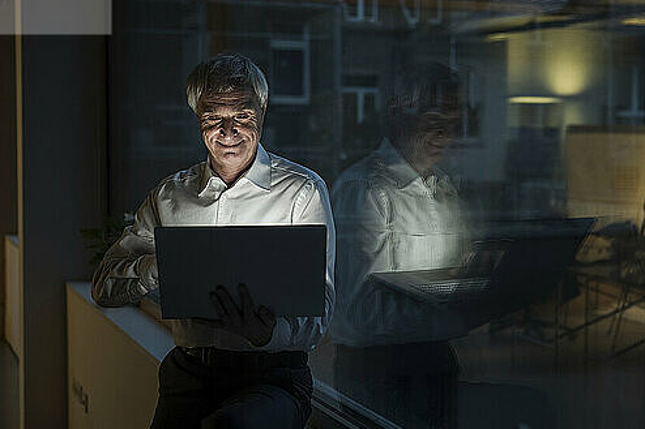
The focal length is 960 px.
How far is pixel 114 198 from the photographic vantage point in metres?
4.71

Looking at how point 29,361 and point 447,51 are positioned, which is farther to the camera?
point 29,361

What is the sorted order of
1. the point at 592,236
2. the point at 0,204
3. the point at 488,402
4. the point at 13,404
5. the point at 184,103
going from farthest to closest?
the point at 0,204 > the point at 13,404 > the point at 184,103 > the point at 488,402 > the point at 592,236

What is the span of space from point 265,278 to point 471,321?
0.40m

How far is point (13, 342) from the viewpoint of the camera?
21.7ft

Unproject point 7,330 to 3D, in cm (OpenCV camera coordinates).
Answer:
(-229, 84, 691)

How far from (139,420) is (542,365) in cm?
204

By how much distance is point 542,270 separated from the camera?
146 centimetres

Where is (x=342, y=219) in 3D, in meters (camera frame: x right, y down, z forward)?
(0.05, 0.01, 2.22)

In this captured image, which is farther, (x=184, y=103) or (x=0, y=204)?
(x=0, y=204)

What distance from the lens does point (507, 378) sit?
1592mm

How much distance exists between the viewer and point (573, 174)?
1383 millimetres

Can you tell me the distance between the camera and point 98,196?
4.77 m

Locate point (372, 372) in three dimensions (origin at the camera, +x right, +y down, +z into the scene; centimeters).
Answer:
(11, 35, 211)

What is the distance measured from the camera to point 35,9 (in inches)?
180

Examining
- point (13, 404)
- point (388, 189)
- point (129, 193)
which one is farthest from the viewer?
point (13, 404)

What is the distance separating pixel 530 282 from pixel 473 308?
0.21 meters

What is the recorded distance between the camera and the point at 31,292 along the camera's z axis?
470 centimetres

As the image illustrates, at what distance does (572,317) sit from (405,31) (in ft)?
2.42

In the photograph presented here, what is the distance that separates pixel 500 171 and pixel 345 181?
2.22ft

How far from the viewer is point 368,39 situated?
2049mm

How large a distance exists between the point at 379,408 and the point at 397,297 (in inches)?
12.0
